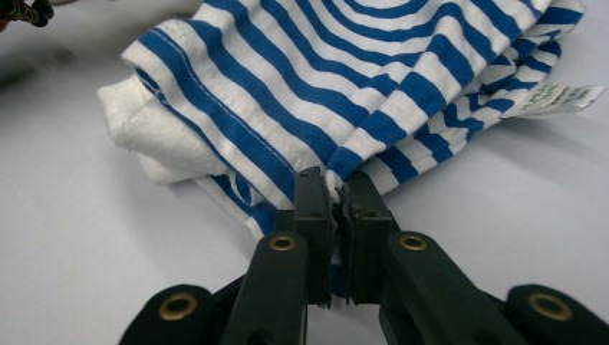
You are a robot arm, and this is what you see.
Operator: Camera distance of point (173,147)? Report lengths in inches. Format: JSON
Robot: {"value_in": 3.6}
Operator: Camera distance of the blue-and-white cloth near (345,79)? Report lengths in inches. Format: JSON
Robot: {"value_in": 4.6}
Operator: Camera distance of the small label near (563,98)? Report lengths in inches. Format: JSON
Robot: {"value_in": 4.5}
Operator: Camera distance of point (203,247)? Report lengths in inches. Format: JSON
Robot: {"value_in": 4.8}
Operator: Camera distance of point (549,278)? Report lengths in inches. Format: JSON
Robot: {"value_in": 4.1}
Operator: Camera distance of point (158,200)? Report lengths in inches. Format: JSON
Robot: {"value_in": 5.3}
